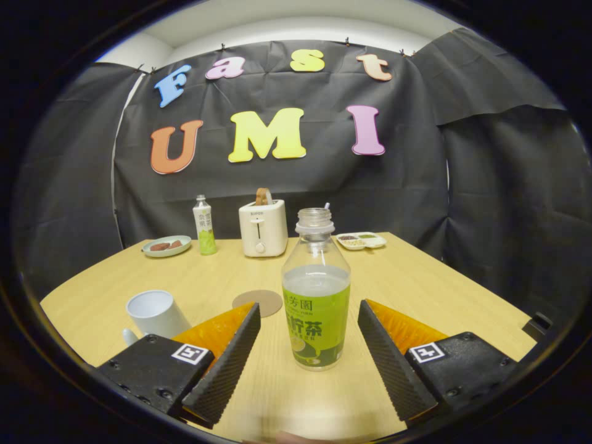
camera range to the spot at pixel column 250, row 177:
33 inches
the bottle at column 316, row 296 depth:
6 inches
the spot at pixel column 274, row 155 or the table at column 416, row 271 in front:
The table at column 416, row 271
